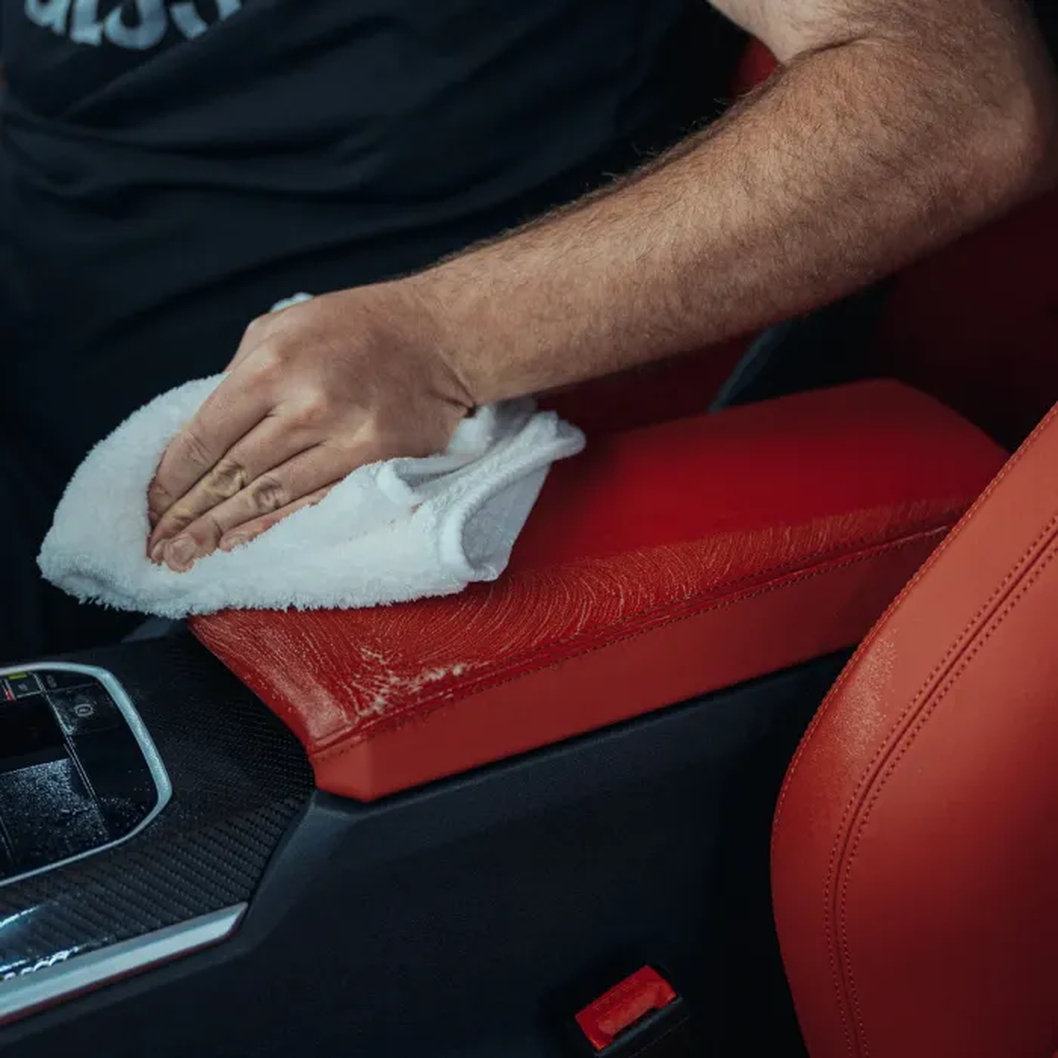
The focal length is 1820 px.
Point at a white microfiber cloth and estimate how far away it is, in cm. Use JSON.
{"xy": [319, 540], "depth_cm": 85.0}
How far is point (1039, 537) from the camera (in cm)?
75.1
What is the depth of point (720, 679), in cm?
83.2
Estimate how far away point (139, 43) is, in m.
1.047
